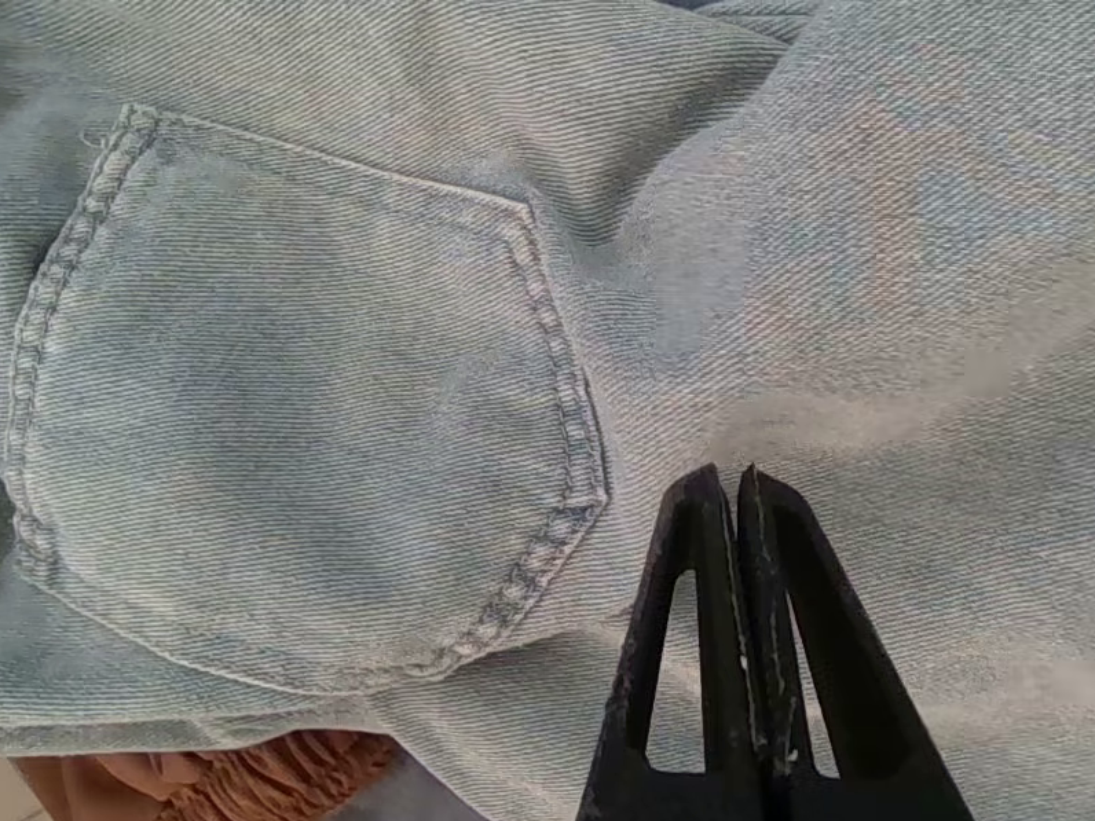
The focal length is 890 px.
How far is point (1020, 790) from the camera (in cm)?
19.6
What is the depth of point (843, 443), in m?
0.166
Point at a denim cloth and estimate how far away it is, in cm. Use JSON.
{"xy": [347, 277], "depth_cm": 19.6}
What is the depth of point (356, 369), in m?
0.195
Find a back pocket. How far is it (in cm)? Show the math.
Location: (299, 444)
Opposite edges: (239, 678), (371, 169)
Span in pixels = sqrt((371 - 239)**2 + (678 - 169)**2) = 526 px
Physical span ~ 11.5 cm
Distance = focal length * physical span / span in pixels = 890 * 11.5 / 526 = 19.5 cm
